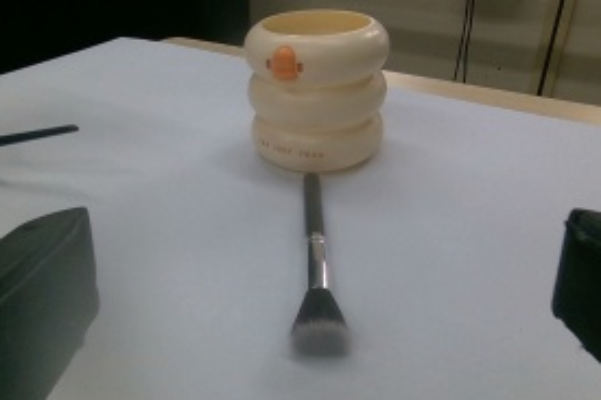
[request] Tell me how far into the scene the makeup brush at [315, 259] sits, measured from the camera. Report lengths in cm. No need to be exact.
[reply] Looks like 26 cm.
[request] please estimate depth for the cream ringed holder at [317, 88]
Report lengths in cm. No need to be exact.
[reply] It's 31 cm away.
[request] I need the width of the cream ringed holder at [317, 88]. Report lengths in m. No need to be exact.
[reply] 0.10 m or so.
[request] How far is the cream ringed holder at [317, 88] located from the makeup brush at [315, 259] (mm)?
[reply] Looks like 118 mm.
